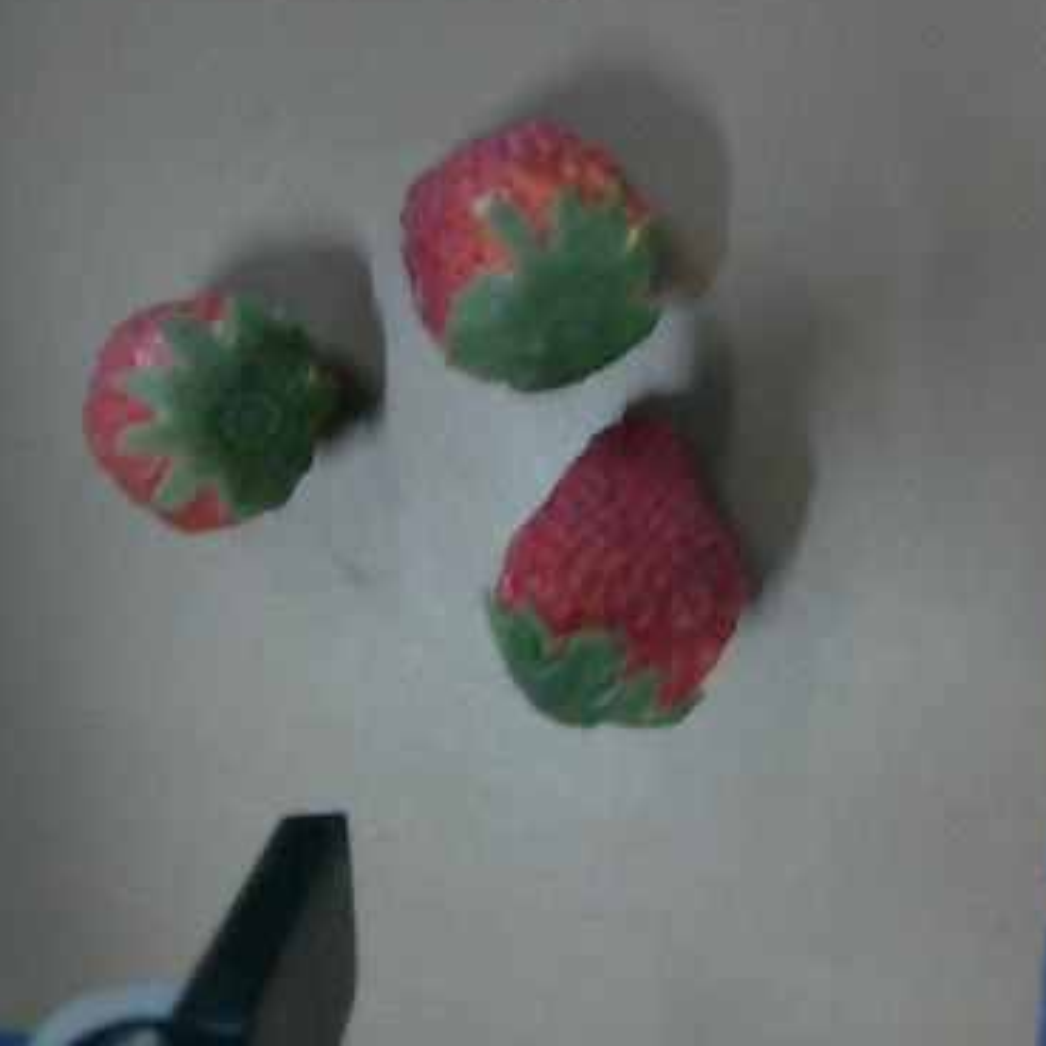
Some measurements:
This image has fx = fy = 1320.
Operator: Estimate the small red green-capped strawberry near [528, 231]'s real width, not how big it looks in the image.
Robot: 3.1cm
Operator: Tell me the distance from the viewpoint to the small red green-capped strawberry near [528, 231].
Robot: 15.4cm
